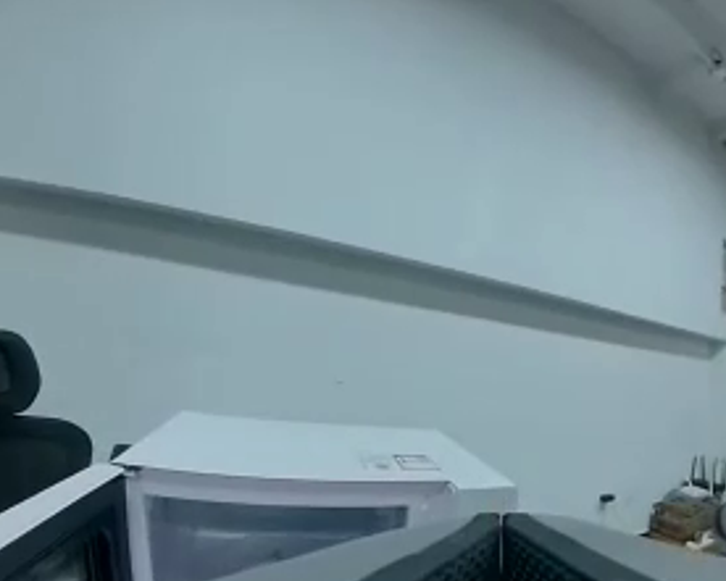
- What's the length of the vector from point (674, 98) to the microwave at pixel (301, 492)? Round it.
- 3.1 m
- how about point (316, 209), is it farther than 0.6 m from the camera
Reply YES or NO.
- YES
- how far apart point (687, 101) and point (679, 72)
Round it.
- 0.3 m
